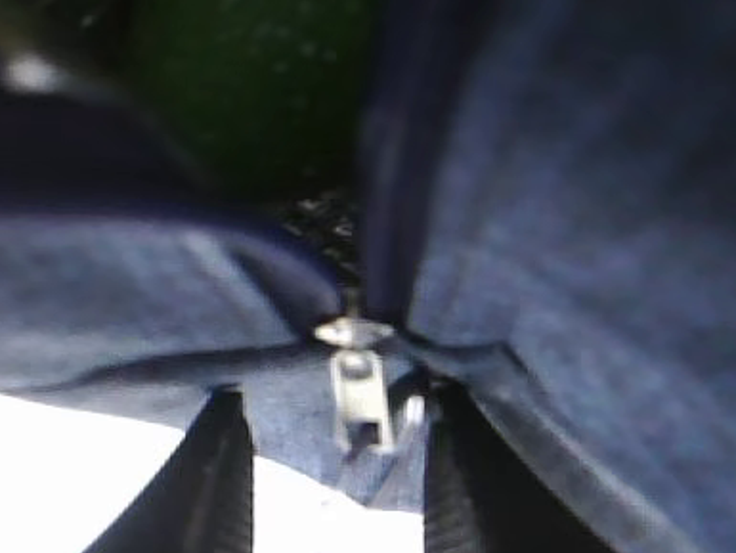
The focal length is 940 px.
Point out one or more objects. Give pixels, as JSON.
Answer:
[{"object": "dark green cucumber", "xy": [260, 22]}, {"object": "lunch bag", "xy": [643, 217]}]

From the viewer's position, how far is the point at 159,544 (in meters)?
0.082

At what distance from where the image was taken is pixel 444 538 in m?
0.101

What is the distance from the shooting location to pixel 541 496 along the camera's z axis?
0.300 ft

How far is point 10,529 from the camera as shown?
218 mm

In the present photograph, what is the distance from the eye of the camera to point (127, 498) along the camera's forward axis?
213 mm

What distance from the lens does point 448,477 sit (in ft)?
0.321

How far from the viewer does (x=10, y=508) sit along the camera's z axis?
0.722 feet
